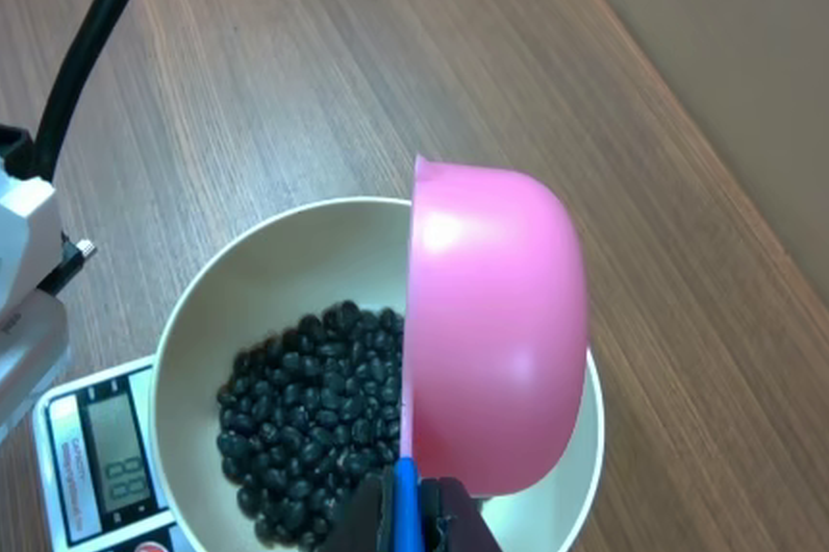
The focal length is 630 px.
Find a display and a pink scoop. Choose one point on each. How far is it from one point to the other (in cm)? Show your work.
Display: pixel (110, 416), depth ≈ 28.6 cm
Pink scoop: pixel (495, 327), depth ≈ 11.6 cm
Difference across the image ≈ 16.4 cm
Depth difference = 28.6 - 11.6 = 17.0 cm
Distance = √(difference across the image² + depth difference²) = √(16.4² + 17.0²) = 23.6 cm
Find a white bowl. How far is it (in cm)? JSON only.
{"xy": [320, 254], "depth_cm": 27.9}
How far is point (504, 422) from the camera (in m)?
0.116
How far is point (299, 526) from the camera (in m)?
0.246
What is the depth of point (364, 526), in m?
0.075
